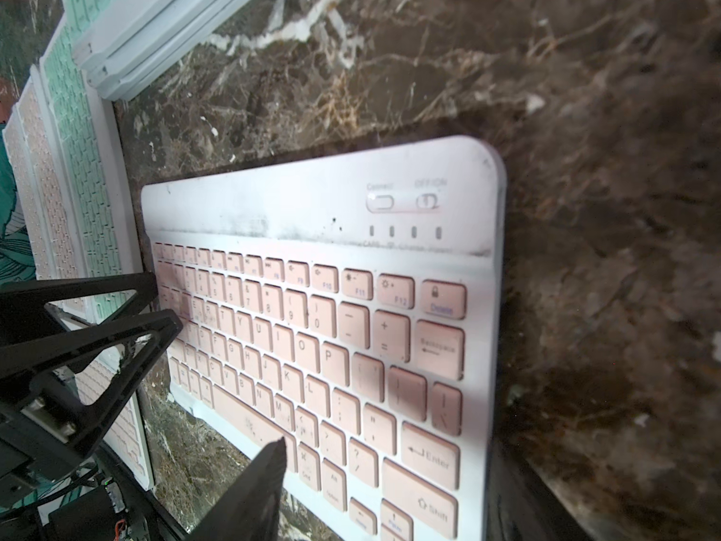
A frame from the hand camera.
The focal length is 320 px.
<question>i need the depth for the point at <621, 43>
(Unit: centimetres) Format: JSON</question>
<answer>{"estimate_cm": 6.7}</answer>
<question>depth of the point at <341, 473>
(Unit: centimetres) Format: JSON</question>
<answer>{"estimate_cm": 12.9}</answer>
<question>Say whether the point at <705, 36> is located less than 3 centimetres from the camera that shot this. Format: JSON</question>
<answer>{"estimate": false}</answer>
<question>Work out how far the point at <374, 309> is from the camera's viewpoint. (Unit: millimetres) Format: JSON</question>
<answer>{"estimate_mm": 107}</answer>
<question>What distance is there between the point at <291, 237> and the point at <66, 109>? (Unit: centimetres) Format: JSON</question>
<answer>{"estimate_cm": 31.6}</answer>
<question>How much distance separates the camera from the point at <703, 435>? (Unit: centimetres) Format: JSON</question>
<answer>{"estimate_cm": 6.7}</answer>
